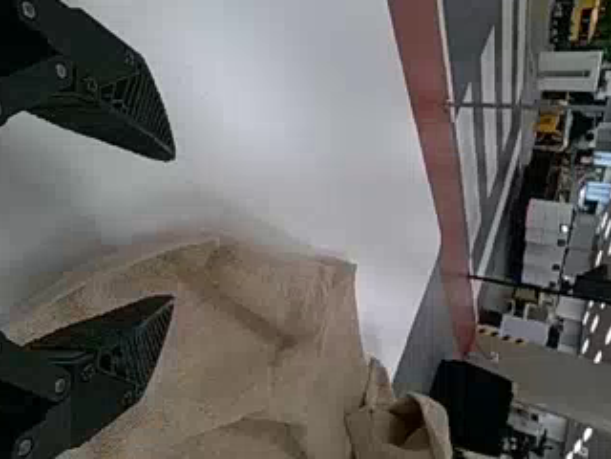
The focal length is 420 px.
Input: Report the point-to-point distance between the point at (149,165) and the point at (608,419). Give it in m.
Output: ~7.05 meters
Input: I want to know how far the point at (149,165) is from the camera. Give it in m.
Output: Close to 0.24 meters.
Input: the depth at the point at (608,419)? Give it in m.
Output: The point at (608,419) sits about 5.32 meters away.
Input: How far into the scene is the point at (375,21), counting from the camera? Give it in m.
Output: Around 0.43 meters.
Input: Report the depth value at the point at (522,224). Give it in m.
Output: That's 8.31 meters.
